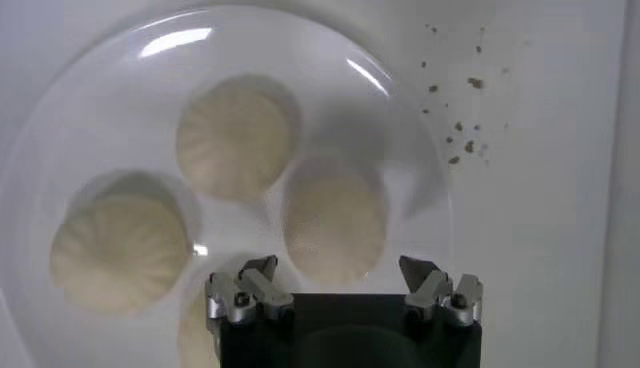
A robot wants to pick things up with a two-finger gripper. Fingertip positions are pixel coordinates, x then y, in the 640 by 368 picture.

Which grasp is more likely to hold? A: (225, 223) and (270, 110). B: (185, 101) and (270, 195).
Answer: B

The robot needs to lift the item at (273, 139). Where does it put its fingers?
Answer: [[232, 206], [237, 83]]

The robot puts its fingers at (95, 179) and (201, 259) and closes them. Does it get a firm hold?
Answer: No

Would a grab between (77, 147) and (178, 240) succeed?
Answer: No

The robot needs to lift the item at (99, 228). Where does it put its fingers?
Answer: [[69, 207], [182, 283]]

